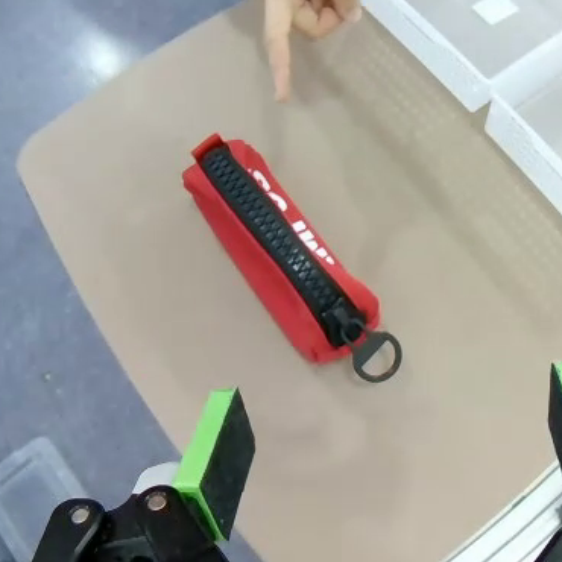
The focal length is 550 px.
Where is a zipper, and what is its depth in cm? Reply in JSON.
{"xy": [333, 309], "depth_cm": 40.4}
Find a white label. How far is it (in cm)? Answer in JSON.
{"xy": [495, 8], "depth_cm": 61.8}
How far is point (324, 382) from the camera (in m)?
0.47
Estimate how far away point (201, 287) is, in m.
0.50
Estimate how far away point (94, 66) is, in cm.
168.4
